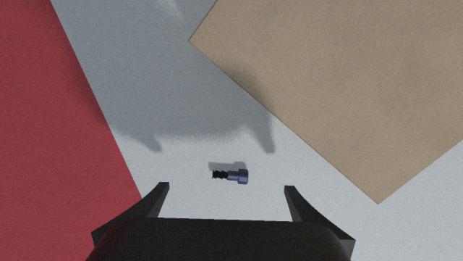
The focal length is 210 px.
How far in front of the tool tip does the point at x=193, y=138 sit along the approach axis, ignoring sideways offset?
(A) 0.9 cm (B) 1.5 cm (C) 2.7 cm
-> C
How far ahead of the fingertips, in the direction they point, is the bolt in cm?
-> 1.8 cm
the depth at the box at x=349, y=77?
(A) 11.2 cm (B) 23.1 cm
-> A
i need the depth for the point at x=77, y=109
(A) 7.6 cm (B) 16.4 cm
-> B
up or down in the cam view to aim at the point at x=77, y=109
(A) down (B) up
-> B
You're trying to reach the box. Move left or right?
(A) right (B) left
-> A
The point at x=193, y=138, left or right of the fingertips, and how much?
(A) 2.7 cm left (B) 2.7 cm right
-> A
